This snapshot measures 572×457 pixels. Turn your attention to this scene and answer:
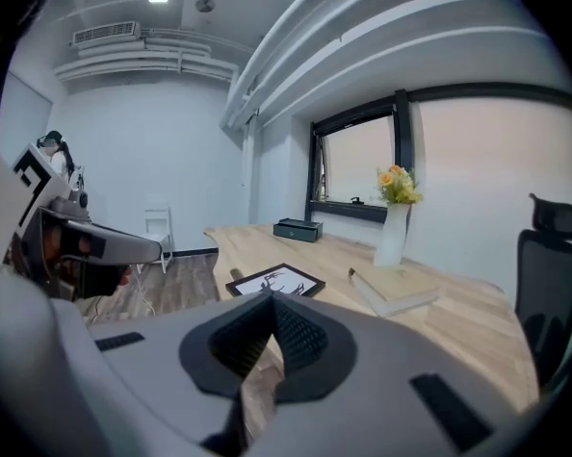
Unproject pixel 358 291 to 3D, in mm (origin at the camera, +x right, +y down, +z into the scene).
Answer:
(189, 162, 343)

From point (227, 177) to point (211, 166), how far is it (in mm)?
286

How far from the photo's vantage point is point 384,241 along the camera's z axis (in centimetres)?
44.8

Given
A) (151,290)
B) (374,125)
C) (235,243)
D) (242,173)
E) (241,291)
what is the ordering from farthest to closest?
1. (242,173)
2. (151,290)
3. (374,125)
4. (235,243)
5. (241,291)

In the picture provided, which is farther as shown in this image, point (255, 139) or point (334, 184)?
point (255, 139)

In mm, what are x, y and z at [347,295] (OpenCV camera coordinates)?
(152, 166, 330)

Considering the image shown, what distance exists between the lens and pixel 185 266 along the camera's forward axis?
1652 millimetres

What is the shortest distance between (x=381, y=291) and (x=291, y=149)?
1384 millimetres

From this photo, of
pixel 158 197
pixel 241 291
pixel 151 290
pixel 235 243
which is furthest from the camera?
pixel 158 197

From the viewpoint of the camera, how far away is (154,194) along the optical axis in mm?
1503

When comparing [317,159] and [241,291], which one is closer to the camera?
[241,291]

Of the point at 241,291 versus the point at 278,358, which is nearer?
the point at 278,358

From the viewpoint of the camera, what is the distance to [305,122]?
1.323 metres

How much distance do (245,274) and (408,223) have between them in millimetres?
1021

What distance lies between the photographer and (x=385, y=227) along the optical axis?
0.454 m

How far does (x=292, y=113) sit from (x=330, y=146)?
1.703 ft

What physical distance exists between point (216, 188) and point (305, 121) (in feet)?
4.884

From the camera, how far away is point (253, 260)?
498 mm

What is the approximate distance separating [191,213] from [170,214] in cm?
29.1

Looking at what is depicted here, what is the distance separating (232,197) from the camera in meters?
2.104

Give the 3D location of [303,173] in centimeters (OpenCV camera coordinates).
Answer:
(18.8, -56.7, 144.4)

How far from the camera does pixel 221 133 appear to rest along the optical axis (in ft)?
5.889

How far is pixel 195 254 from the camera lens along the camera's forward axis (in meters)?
1.984
